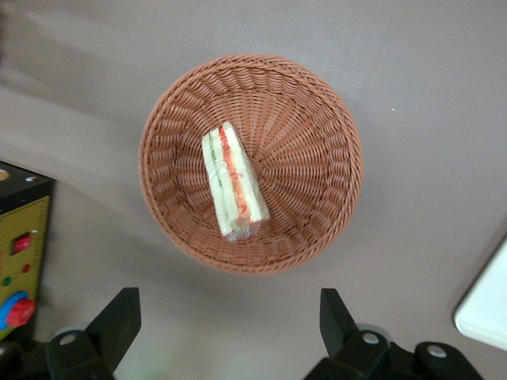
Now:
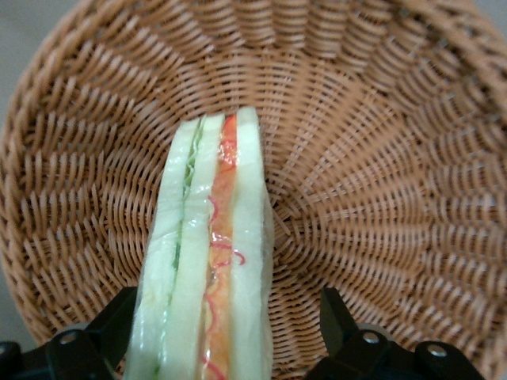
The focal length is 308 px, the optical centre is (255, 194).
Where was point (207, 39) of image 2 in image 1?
[200, 100]
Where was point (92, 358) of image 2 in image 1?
on the gripper
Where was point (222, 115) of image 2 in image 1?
[217, 128]
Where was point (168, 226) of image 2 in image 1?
[213, 174]
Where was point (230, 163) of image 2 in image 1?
[226, 146]
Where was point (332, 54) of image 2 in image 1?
[251, 86]
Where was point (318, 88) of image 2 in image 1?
[251, 101]
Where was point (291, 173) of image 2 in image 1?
[254, 140]
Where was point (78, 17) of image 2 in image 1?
[154, 114]
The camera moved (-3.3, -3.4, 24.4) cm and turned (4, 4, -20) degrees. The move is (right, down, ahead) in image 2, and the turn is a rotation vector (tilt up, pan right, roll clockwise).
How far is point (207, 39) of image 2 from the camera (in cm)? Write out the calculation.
Same point in image 1: (200, 100)
Lens distortion: small
Without the rotation = (200, 100) rotated by (-4, -4, 20) degrees = (211, 105)
Disparity in y = 105 − 39 = 66 px
Pixels from centre = 105 − 194 = -89 px
Depth = (focal length × move down − pixels from centre × move ahead) ÷ disparity = (308 × (-3.4) − (-89) × 24.4) ÷ 66 = (-1047.2 − (-2171.6)) ÷ 66 = 1124.4 ÷ 66 = 17.0 cm
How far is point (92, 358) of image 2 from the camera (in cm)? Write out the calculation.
Same point in image 1: it moves with the camera, so can't triangulate
Depth by eye ≈ 9.0 cm
